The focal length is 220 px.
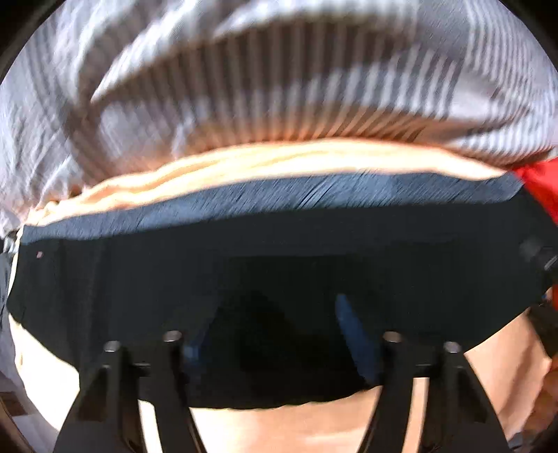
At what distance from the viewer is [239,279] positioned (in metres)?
0.14

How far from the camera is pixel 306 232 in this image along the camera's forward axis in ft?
0.48

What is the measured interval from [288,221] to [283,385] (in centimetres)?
11.0

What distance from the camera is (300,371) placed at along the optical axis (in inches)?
4.31

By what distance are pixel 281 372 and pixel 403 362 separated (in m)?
0.08

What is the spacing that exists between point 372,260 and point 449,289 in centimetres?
6.9

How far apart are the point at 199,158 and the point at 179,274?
0.363 feet

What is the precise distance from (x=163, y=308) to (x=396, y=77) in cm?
24.5

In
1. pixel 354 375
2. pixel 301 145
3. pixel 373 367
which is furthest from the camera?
pixel 301 145

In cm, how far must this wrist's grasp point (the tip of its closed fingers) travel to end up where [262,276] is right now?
1.3

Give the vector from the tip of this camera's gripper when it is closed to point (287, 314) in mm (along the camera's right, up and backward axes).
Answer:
(7, -12, 7)

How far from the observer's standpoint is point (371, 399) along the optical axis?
102 millimetres

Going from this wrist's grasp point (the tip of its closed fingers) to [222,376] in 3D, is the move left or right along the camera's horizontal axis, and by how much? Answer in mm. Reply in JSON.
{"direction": "left", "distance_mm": 33}

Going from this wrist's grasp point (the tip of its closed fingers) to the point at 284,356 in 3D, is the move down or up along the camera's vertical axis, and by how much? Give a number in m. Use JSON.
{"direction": "down", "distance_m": 0.036}

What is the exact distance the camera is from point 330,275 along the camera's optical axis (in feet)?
0.43

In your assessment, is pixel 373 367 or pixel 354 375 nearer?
pixel 373 367

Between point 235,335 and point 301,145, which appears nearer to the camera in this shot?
point 235,335

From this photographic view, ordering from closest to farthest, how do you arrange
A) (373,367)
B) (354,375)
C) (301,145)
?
(373,367)
(354,375)
(301,145)

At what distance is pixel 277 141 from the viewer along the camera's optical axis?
0.18 meters

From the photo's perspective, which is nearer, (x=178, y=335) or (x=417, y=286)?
(x=178, y=335)

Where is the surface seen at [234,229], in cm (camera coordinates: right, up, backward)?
(-3.1, 0.5, -15.6)

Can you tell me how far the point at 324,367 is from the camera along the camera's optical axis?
0.11m

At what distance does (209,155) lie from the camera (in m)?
0.19

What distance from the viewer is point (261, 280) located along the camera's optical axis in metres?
0.13

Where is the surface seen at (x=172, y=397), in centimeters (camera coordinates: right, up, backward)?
(-3.1, -4.7, -4.5)

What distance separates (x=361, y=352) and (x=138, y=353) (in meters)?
0.09

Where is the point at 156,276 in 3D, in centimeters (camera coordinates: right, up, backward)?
(-9.5, -3.2, -15.0)
